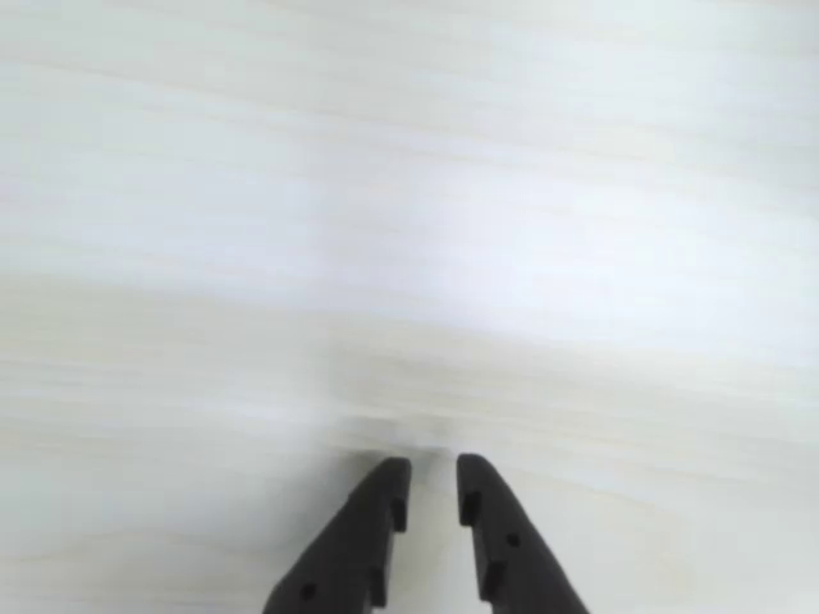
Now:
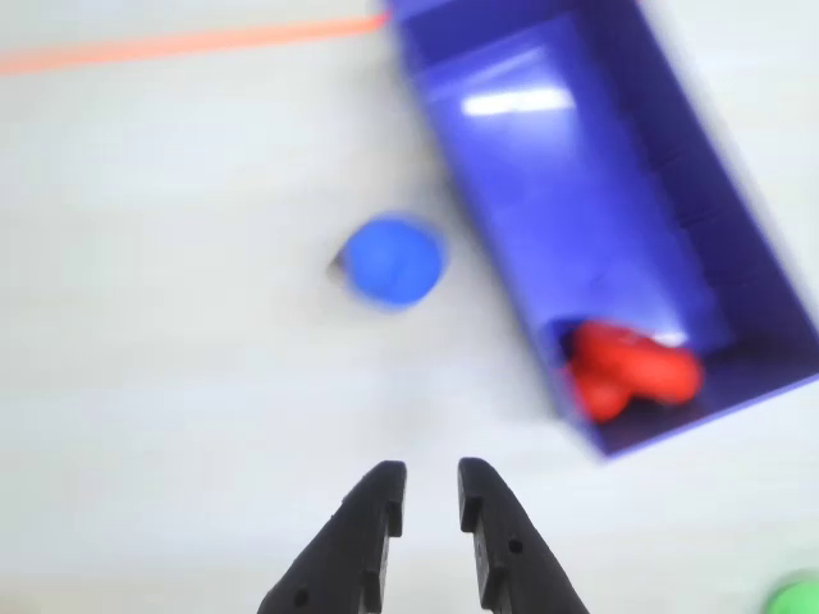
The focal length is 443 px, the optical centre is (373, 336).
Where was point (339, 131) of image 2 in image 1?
out of view
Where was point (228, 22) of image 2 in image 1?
out of view
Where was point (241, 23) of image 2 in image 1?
out of view
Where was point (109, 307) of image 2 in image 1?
out of view
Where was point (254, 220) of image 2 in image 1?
out of view
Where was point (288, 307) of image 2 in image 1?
out of view
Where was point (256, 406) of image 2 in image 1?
out of view
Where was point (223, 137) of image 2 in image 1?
out of view
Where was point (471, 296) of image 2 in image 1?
out of view
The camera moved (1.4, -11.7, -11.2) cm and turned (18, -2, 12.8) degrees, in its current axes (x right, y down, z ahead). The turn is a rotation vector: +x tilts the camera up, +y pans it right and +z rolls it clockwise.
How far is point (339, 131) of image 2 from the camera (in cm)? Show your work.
Same point in image 1: out of view, so can't triangulate
Depth ≈ 30.8 cm
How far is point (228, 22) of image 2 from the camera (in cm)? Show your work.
Same point in image 1: out of view, so can't triangulate
Depth ≈ 32.1 cm
